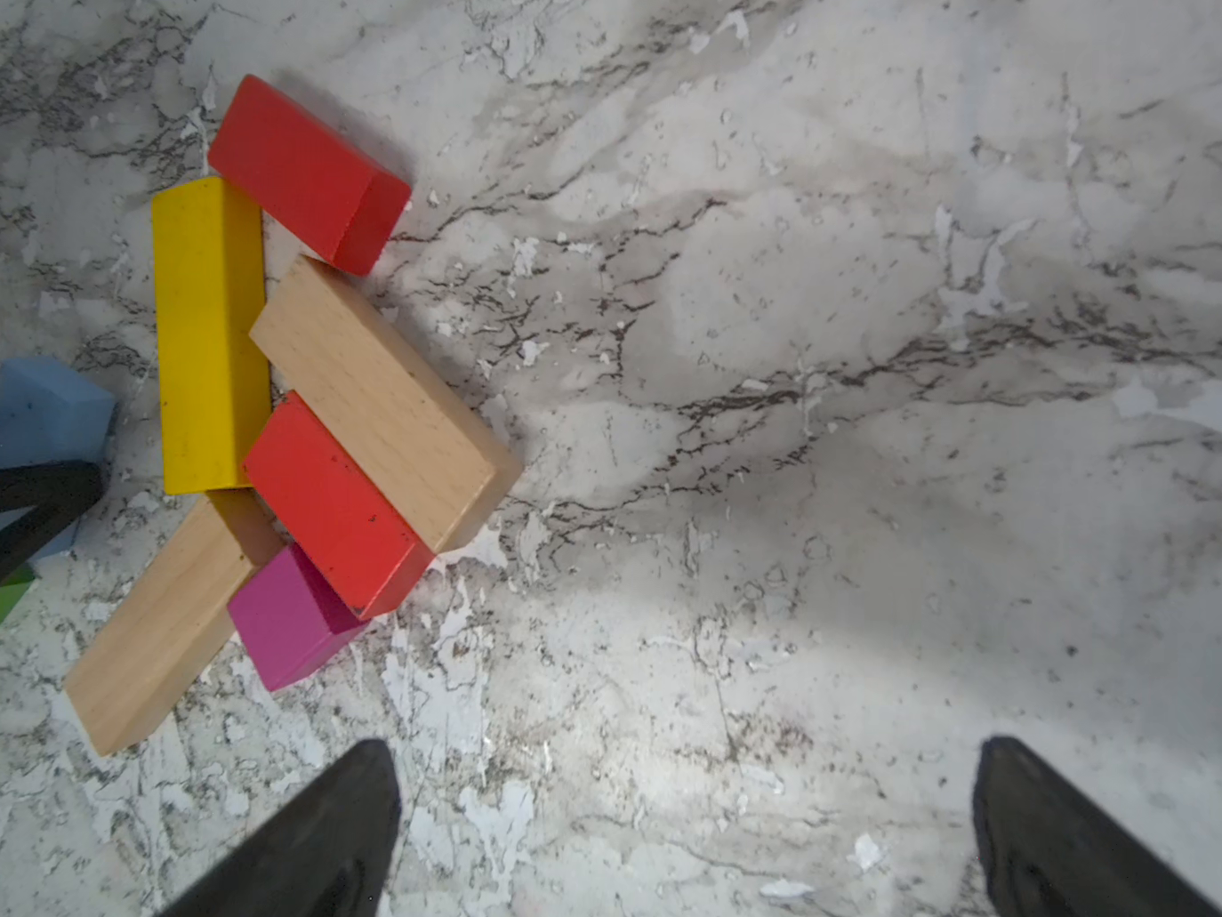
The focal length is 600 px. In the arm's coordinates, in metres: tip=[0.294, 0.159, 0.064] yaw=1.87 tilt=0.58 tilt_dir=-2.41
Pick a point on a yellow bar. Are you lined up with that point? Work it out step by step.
Yellow bar: at (217, 403)
Where the gripper would land: (735, 667)
Error right in the image: about -0.159 m
Error up in the image: about 0.066 m
Image right, in the arm's axes = (cos(yaw), sin(yaw)) = (cos(1.87), sin(1.87)) = (-0.295, 0.956)
Image up, in the arm's axes = (-sin(yaw), cos(yaw)) = (-0.956, -0.295)
Move = error right * image right + error up * image up = -0.159 * (-0.295, 0.956) + 0.066 * (-0.956, -0.295) = (-0.016, -0.171) m
Goal = tip + move = (0.294, 0.159) + (-0.016, -0.171) = (0.278, -0.012) m
Distance to move = sqrt((-0.016)^2 + (-0.171)^2) = 0.172 m
Lined up (within 0.02 m)? 0.172 >= 0.02, so no
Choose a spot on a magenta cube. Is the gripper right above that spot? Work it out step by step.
Magenta cube: at (294, 622)
Where the gripper would land: (735, 667)
Error right in the image: about -0.127 m
Error up in the image: about 0.006 m
Image right, in the arm's axes = (cos(yaw), sin(yaw)) = (cos(1.87), sin(1.87)) = (-0.295, 0.956)
Image up, in the arm's axes = (-sin(yaw), cos(yaw)) = (-0.956, -0.295)
Move = error right * image right + error up * image up = -0.127 * (-0.295, 0.956) + 0.006 * (-0.956, -0.295) = (0.032, -0.123) m
Goal = tip + move = (0.294, 0.159) + (0.032, -0.123) = (0.326, 0.036) m
Distance to move = sqrt(0.032^2 + (-0.123)^2) = 0.127 m
Lined up (within 0.02 m)? 0.127 >= 0.02, so no
